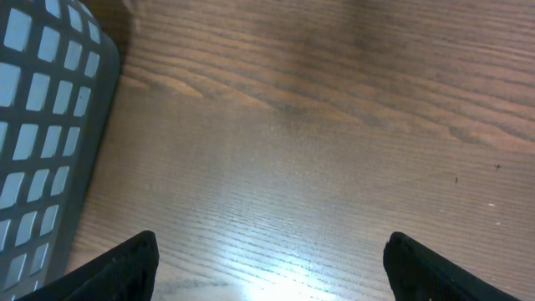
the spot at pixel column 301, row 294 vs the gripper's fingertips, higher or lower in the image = lower
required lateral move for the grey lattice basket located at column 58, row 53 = left
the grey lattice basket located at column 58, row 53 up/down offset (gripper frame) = up: 50 mm
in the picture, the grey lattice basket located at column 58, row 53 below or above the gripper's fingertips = above
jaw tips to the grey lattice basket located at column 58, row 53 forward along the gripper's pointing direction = 139 mm
